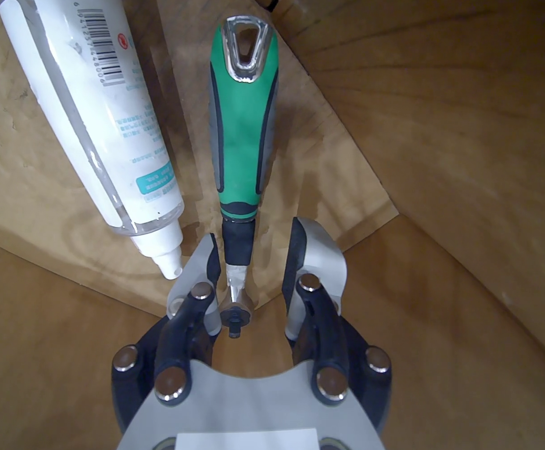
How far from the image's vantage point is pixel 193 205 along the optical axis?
141 millimetres

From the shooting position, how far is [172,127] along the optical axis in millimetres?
113

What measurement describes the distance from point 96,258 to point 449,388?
22.6 cm

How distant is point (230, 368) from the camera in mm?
188

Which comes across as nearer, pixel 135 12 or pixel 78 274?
pixel 135 12

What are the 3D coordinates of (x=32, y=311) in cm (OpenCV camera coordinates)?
(-15.9, 5.7, 12.9)

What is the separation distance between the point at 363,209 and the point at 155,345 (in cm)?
15.0

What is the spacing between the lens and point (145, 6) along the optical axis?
0.083m

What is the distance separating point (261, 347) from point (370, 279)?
0.106m

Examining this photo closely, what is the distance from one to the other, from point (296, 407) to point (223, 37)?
0.373 feet

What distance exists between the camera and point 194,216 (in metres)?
0.146

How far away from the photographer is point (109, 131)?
76mm

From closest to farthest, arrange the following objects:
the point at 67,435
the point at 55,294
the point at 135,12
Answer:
the point at 135,12 → the point at 67,435 → the point at 55,294

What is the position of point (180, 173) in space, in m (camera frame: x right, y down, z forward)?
(-0.055, -0.030, 0.128)

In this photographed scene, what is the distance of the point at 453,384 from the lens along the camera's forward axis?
3.86 inches

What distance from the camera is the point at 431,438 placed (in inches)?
3.57

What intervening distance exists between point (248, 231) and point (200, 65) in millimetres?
91

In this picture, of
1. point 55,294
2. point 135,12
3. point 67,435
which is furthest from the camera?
point 55,294

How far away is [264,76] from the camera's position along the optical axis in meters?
0.077

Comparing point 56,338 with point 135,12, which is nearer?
point 135,12

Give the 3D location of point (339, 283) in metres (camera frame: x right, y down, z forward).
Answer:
(0.027, 0.024, 0.089)

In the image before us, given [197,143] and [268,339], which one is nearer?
[197,143]

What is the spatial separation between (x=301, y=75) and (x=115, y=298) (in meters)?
0.215
